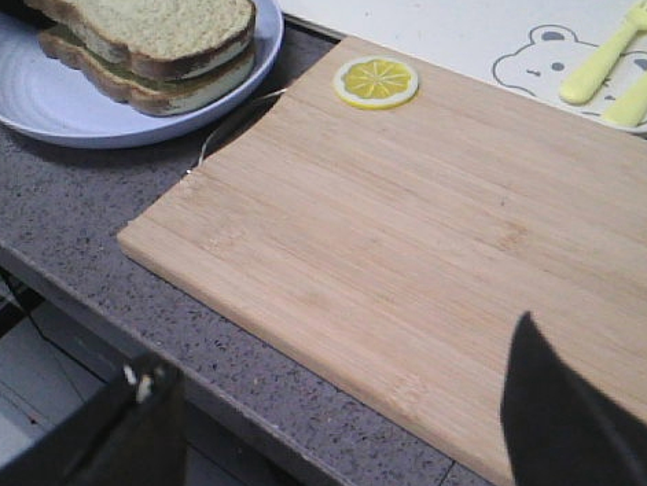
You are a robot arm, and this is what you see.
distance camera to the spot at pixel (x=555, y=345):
32.6 centimetres
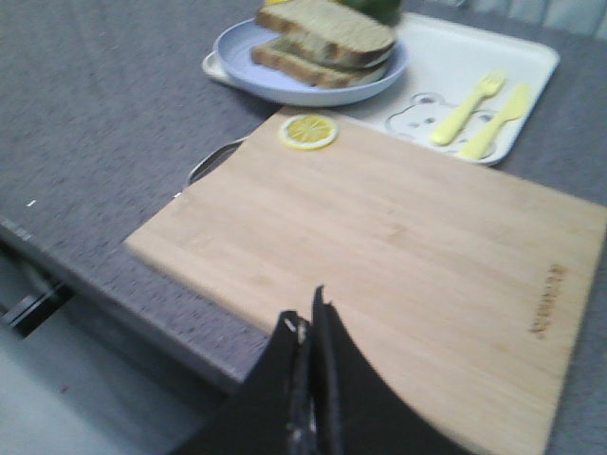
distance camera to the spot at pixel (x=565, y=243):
37.0 centimetres
